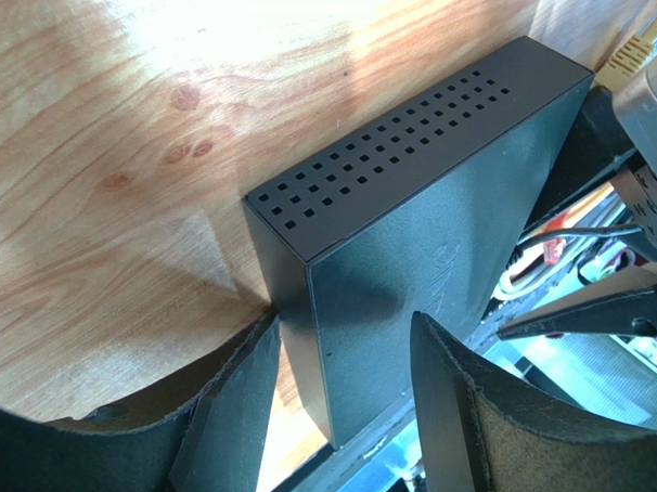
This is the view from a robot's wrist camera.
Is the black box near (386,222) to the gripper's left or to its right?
With the gripper as reference, the black box sits to the right.
